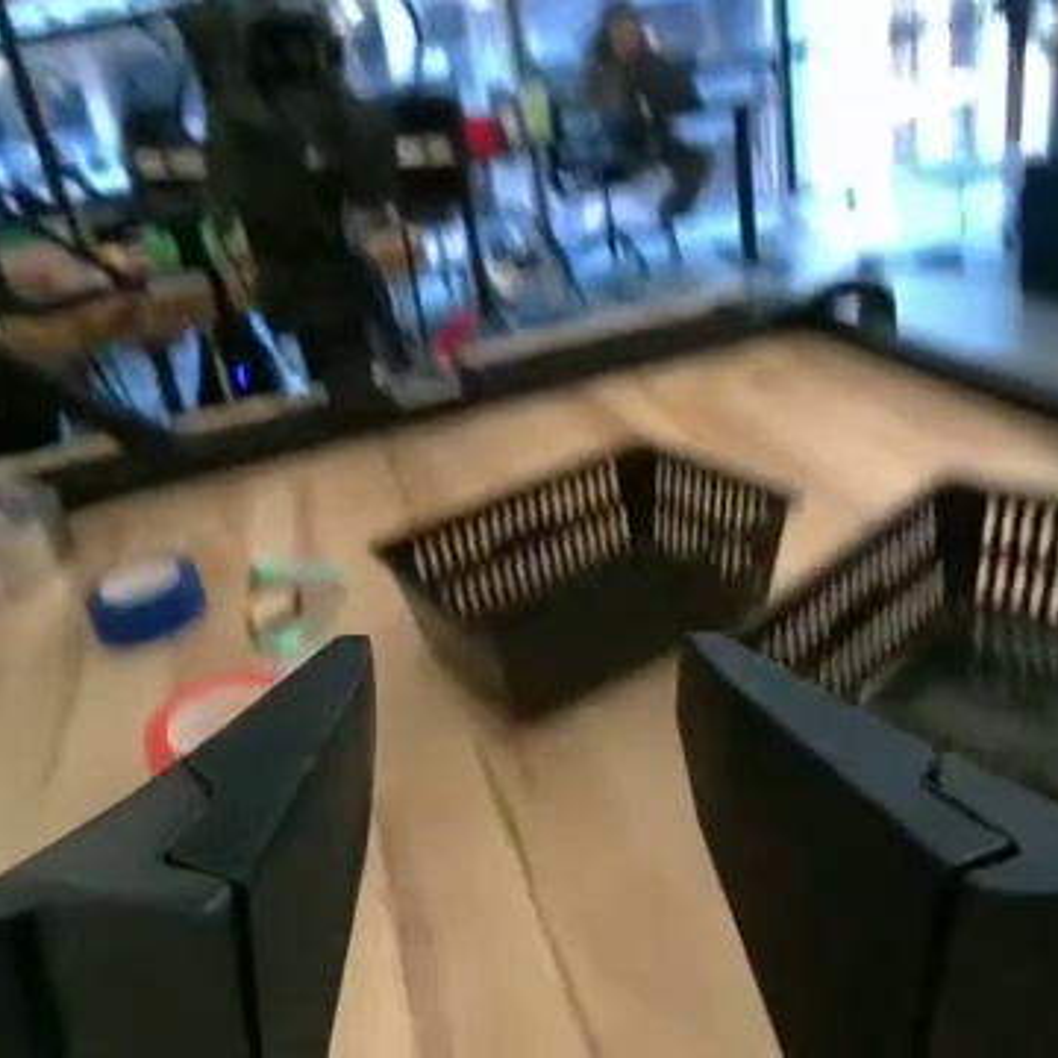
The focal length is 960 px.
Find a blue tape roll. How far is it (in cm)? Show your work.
Position in the image: (151, 598)
Edges: (92, 619), (202, 585)
Apparent size = sqrt((202 - 92)**2 + (619 - 585)**2) = 115 px
Physical size ~ 5.8 cm
Distance from the camera = focal length * physical size / apparent size = 960 * 5.8 / 115 = 48.4 cm
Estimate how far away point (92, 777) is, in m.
0.403
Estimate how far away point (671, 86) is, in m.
3.676
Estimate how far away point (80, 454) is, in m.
0.761
